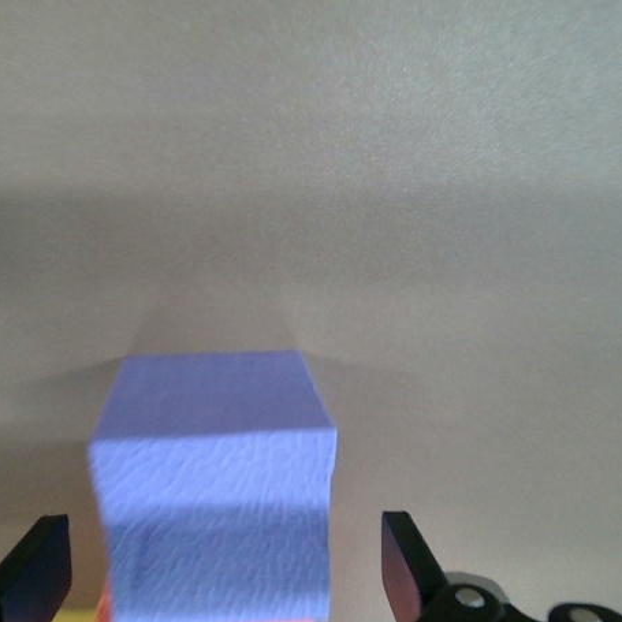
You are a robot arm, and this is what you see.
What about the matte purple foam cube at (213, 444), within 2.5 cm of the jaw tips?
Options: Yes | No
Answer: No
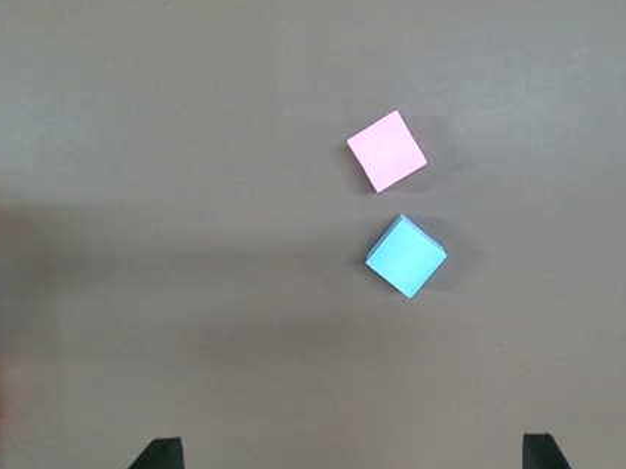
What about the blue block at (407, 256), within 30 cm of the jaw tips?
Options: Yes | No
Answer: No
